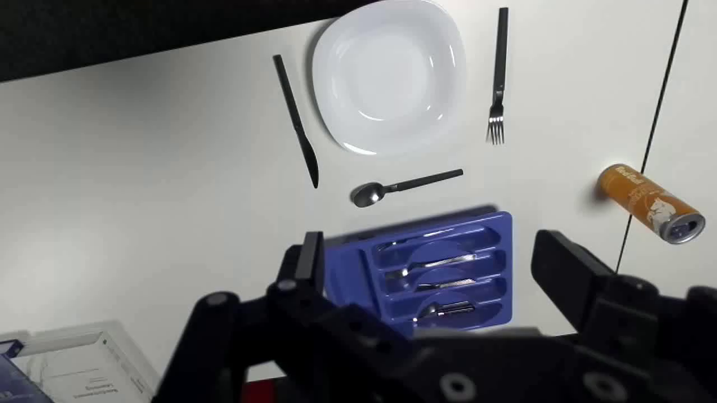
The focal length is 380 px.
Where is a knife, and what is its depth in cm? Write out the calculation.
Location: (297, 120)
Edges: (275, 54), (318, 184)
Apparent span = √((318 - 275)² + (184 - 54)²) = 137 px
Actual span ≈ 21.4 cm
Distance from the camera = focal length × actual span / apparent span = 380 × 21.4 / 137 = 59.4 cm
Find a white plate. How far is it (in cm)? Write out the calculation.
Location: (330, 66)
Edges: (312, 78), (465, 78)
Apparent span = 465 - 312 = 153 px
Actual span ≈ 22.2 cm
Distance from the camera = focal length × actual span / apparent span = 380 × 22.2 / 153 = 55.1 cm
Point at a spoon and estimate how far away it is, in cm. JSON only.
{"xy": [428, 180], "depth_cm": 65.5}
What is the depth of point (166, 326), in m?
0.823
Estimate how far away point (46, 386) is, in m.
0.864
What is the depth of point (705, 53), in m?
0.566
